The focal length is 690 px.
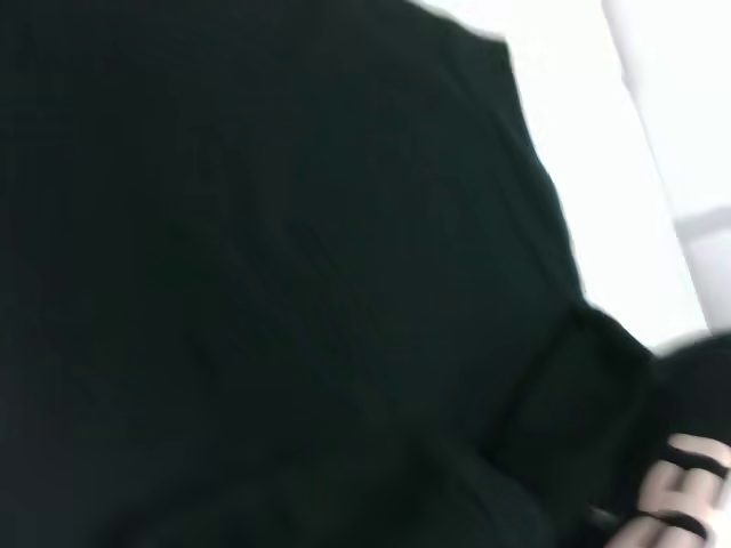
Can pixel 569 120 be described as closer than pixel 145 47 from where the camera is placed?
No

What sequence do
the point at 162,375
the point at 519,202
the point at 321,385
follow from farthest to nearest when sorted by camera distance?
the point at 519,202 → the point at 321,385 → the point at 162,375

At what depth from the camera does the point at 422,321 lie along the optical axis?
0.380m

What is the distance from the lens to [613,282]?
0.644 meters

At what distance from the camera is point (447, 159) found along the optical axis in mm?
446

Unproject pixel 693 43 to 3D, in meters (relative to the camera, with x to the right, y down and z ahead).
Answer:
(0.397, -0.277, 0.830)

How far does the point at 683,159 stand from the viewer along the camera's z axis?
2.794 ft

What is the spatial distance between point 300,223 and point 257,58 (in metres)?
0.086

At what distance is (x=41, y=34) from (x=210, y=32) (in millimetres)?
85

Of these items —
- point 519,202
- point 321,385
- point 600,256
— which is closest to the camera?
point 321,385

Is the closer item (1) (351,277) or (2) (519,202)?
(1) (351,277)

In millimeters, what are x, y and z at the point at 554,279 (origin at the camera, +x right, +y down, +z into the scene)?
(137, 1, 486)

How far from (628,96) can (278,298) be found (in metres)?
0.712

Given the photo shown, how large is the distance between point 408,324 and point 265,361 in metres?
0.101

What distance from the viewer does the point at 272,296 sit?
309 mm

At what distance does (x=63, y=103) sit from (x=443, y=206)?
233mm

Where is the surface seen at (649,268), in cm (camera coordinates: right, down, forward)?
(30.5, -1.0, 73.5)

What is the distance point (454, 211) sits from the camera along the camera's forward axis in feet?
1.426

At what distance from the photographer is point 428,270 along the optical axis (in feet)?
1.307

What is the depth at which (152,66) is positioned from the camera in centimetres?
29.7

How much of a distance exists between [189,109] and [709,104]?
725mm

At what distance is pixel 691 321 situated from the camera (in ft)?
2.626

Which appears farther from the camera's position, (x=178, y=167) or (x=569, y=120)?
(x=569, y=120)
